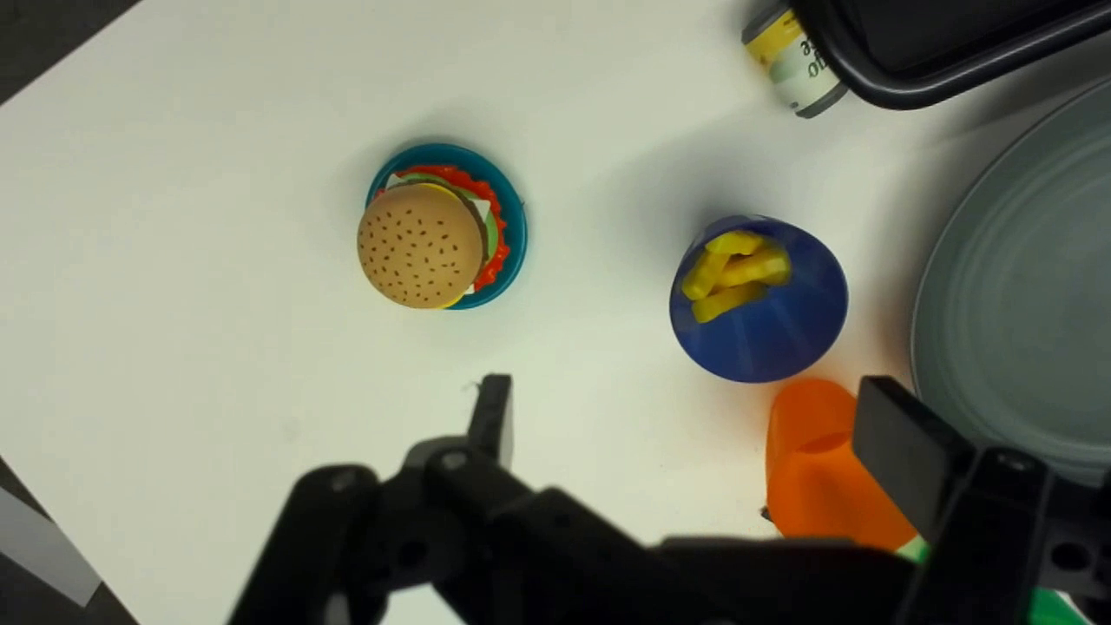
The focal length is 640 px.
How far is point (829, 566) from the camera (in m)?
0.091
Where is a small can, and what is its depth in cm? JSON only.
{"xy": [793, 75], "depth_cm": 30.2}
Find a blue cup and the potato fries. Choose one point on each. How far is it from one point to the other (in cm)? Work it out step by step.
Blue cup: at (772, 344), depth ≈ 32.4 cm
Potato fries: at (753, 268), depth ≈ 32.9 cm
Offset across the image ≈ 4.0 cm
Depth offset = 32.9 - 32.4 = 0.5 cm
Straight-line distance = √(offset across the image² + depth offset²) = √(4.0² + 0.5²) = 4.0 cm
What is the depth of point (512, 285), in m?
0.390
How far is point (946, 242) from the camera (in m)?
0.311
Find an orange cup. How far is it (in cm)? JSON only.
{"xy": [817, 487], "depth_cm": 37.8}
